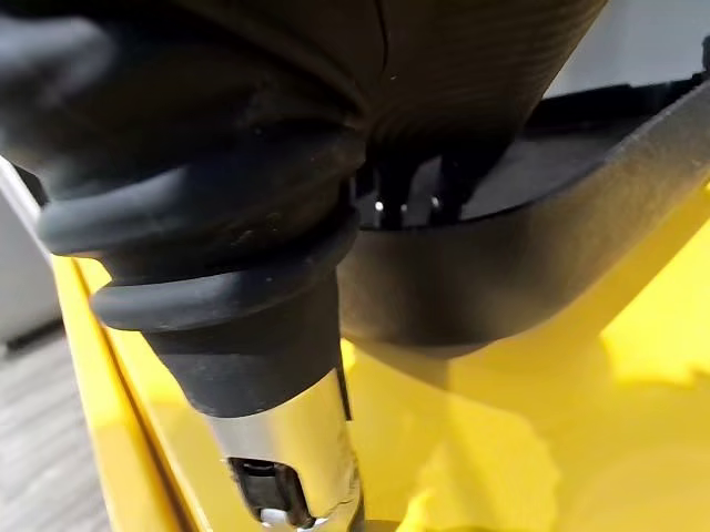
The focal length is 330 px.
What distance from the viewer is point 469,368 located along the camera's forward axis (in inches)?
4.88

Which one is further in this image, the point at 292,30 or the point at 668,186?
the point at 668,186

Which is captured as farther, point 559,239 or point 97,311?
point 559,239

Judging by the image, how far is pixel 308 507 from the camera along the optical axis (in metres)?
0.07

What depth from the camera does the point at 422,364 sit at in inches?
5.09

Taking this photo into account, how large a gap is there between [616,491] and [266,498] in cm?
9.1

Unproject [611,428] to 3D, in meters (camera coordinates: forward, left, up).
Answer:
(0.100, -0.079, -0.044)

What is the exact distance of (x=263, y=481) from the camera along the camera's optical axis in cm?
6.7

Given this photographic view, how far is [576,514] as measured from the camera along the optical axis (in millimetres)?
86

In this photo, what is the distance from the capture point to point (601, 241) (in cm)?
12.2

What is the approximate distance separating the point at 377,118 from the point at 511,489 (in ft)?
0.35

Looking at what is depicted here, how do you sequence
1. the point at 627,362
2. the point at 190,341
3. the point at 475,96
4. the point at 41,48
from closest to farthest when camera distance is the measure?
the point at 41,48, the point at 190,341, the point at 475,96, the point at 627,362

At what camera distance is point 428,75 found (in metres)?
0.07

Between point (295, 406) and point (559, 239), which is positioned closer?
point (295, 406)

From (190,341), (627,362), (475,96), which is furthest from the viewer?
(627,362)

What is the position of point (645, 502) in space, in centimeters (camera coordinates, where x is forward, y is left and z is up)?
(8.5, -7.6, -5.7)

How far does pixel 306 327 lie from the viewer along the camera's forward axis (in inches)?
2.39

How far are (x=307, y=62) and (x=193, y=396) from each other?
58 millimetres

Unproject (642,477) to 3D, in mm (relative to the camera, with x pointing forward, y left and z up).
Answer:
(89, -79, -52)

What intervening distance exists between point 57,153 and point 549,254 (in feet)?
0.41

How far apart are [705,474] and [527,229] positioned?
0.08 metres

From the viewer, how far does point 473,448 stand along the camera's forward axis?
104mm
